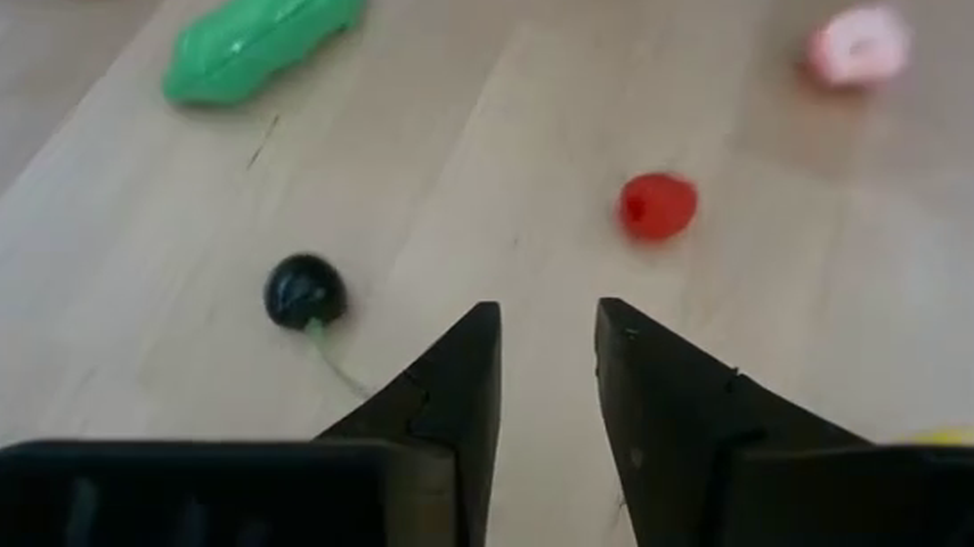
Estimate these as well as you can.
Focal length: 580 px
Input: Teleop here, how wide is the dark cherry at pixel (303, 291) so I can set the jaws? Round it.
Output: About 2 cm
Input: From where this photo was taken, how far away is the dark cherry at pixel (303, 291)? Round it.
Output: About 17 cm
